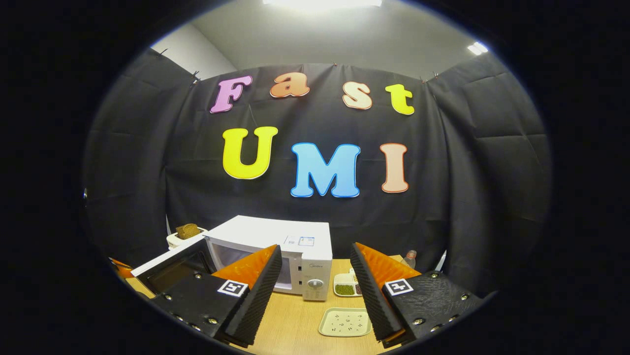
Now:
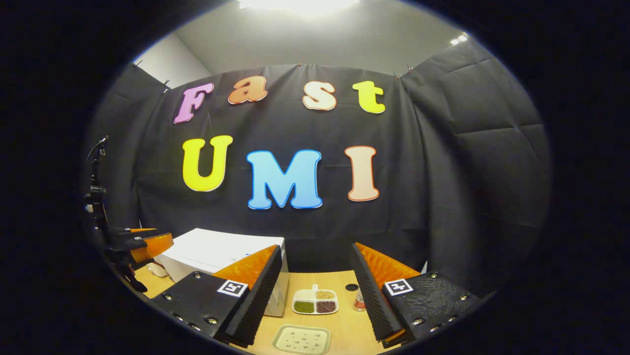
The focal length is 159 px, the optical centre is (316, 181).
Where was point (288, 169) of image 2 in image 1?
[330, 160]
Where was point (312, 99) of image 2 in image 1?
[351, 98]
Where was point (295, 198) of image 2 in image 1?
[335, 188]
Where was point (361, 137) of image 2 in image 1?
[394, 135]
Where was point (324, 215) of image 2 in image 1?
[360, 204]
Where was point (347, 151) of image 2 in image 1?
[382, 147]
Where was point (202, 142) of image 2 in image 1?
[244, 131]
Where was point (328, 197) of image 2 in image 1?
[364, 188]
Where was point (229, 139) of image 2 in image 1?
[274, 130]
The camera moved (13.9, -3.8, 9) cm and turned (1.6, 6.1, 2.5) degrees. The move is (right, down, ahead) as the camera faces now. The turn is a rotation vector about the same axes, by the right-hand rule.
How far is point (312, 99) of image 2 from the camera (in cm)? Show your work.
In image 1: (351, 98)
Lens distortion: too large to triangulate
Depth ≈ 93.8 cm
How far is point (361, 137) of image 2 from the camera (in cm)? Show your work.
In image 1: (394, 135)
Lens distortion: too large to triangulate
Depth ≈ 96.8 cm
